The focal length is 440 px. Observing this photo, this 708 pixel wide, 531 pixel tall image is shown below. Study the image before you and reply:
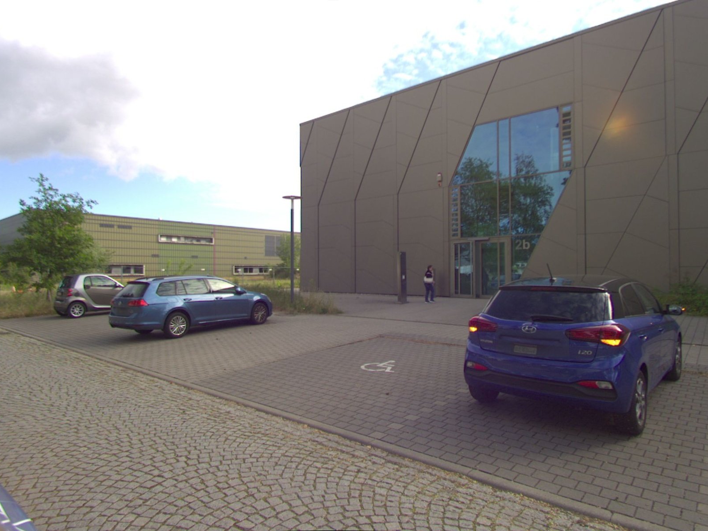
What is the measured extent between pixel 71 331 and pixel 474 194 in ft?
124

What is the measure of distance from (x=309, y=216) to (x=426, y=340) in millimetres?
17196

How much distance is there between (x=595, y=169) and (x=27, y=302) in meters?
24.9

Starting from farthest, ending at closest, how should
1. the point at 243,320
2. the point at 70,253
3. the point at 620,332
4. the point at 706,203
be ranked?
1. the point at 70,253
2. the point at 706,203
3. the point at 243,320
4. the point at 620,332

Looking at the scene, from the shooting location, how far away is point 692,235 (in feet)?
48.2

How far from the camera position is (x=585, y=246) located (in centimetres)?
1664

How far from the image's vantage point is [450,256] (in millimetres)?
20065

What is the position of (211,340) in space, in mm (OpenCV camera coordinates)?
(-3285, 1684, 10070)

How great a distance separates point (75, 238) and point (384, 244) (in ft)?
45.8

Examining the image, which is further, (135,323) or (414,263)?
(414,263)

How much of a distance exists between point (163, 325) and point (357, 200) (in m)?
14.7

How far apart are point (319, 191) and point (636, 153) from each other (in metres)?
15.2

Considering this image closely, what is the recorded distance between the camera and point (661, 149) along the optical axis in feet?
50.0

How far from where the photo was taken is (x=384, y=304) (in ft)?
59.2

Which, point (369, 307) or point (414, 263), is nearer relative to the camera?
point (369, 307)

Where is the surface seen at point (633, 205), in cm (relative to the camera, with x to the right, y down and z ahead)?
(967, -203, 1572)

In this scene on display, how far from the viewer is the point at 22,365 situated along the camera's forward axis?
290 inches

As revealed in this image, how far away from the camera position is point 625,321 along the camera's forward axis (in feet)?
13.9

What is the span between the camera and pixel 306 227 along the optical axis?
2592 centimetres

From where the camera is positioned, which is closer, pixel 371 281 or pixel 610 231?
pixel 610 231

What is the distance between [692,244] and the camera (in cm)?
1470

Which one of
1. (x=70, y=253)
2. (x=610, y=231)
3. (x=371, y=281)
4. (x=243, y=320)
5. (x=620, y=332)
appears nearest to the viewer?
(x=620, y=332)

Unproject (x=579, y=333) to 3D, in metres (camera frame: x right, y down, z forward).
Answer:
(2.12, 0.62, 4.25)
